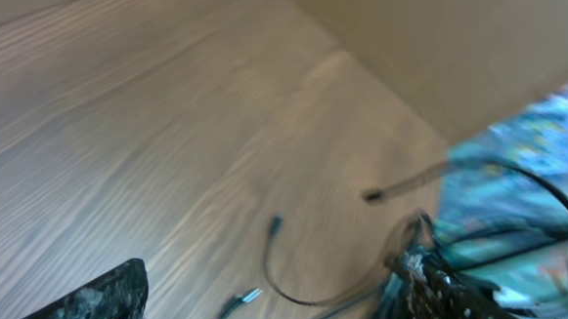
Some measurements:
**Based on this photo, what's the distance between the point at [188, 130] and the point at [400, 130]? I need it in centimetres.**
53.6 cm

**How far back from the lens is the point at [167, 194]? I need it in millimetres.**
451 mm

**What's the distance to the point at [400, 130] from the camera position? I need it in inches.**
31.7 in

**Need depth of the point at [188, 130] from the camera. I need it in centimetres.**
51.5 cm

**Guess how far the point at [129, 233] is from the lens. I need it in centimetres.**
40.5 cm

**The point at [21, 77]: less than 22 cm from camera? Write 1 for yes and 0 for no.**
0

